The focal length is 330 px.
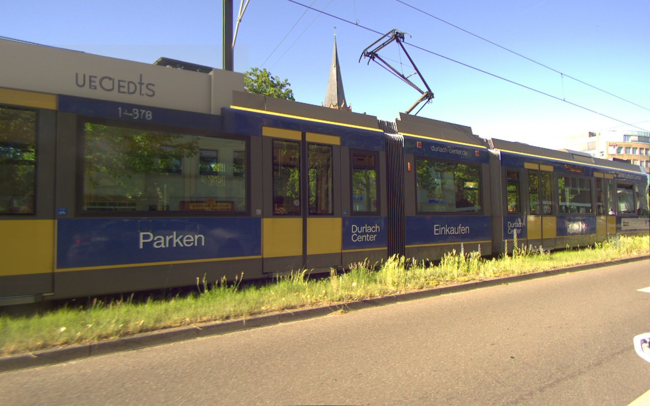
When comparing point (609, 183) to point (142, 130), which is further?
point (609, 183)

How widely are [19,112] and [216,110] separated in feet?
7.67

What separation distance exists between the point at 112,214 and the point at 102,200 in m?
0.22

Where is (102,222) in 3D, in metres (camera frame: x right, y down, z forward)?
(-2.96, 0.21, 4.38)

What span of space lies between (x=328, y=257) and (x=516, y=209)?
6.07 meters

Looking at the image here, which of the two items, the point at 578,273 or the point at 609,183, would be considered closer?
the point at 578,273

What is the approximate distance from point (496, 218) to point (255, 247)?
6.50m

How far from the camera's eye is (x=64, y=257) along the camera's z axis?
413 cm

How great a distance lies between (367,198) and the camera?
671cm

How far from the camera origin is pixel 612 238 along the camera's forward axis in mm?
11830

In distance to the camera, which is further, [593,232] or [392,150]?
[593,232]

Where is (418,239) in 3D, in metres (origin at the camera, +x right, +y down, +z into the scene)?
(1.99, 0.71, 7.31)

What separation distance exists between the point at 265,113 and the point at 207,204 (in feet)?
5.80

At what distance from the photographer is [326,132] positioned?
6180 mm

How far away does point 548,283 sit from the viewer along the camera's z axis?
6503 millimetres

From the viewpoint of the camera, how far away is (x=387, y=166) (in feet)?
22.7

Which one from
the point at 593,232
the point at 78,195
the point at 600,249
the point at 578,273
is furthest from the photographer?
the point at 593,232

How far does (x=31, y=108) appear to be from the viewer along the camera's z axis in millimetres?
4107

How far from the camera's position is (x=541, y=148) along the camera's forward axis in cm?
1039

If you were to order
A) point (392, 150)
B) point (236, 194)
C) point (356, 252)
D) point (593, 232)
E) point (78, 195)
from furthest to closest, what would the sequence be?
point (593, 232) > point (392, 150) > point (356, 252) > point (236, 194) > point (78, 195)

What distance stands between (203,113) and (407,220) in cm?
446

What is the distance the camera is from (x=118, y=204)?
176 inches

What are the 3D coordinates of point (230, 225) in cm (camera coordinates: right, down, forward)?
(-153, 30, 522)
